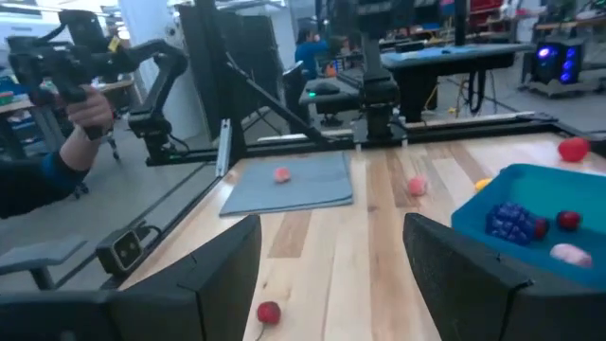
After rotating the image 180 degrees, would the dark red fruit located at column 569, row 218 be shown lower than the red cherry located at column 268, row 311?
Options: no | yes

yes

To measure how far the dark red fruit located at column 569, row 218 is from the gripper, holding the tape's zero end at the dark red fruit located at column 569, row 218, which way would the tape run as seen from the camera, right or left?
Options: left | right

left

